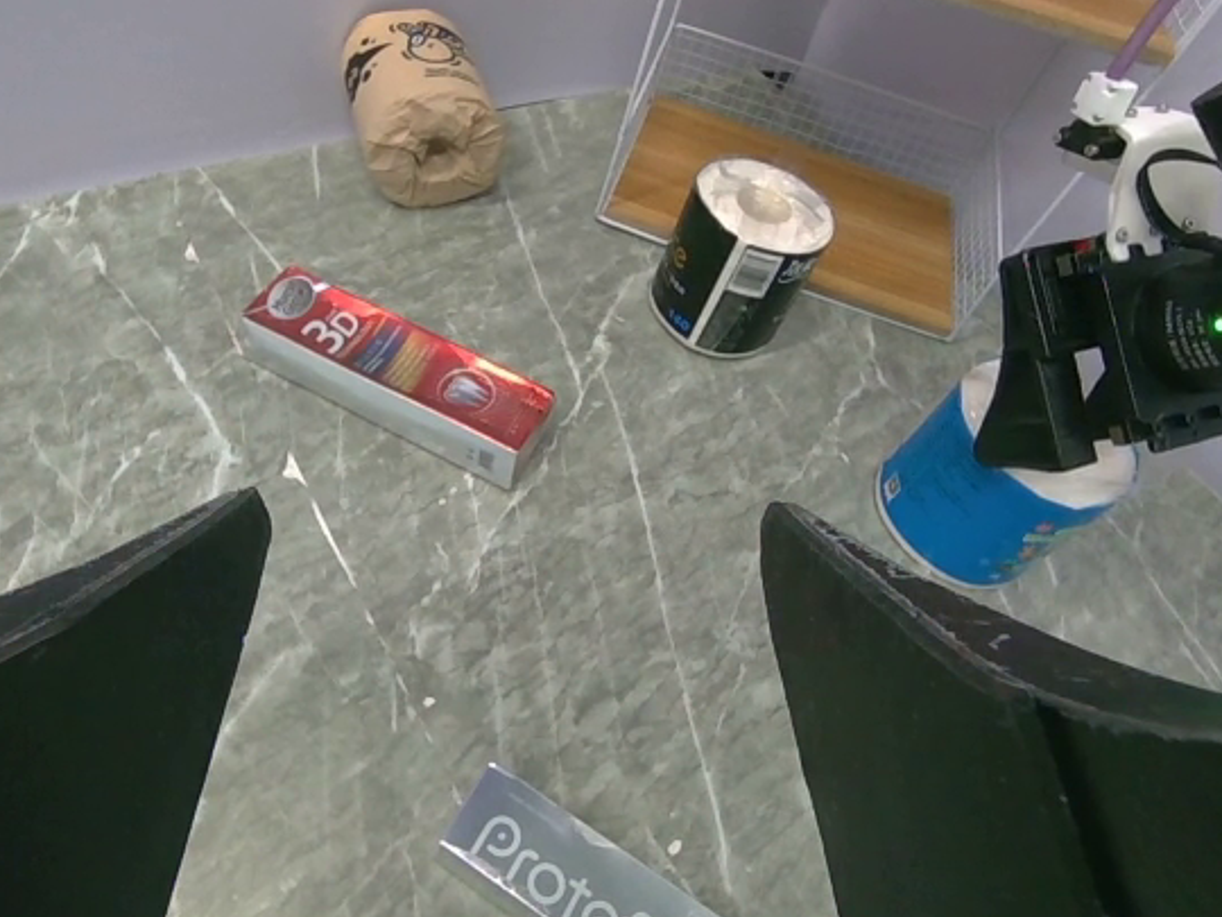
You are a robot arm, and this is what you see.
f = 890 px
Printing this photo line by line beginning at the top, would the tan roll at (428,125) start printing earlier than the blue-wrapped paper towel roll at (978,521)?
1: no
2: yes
2
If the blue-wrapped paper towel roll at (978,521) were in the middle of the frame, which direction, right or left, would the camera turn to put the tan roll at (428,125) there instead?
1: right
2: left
2
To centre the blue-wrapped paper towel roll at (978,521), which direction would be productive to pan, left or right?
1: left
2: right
2
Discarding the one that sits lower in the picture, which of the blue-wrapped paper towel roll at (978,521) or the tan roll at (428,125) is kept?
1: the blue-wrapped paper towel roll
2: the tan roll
2
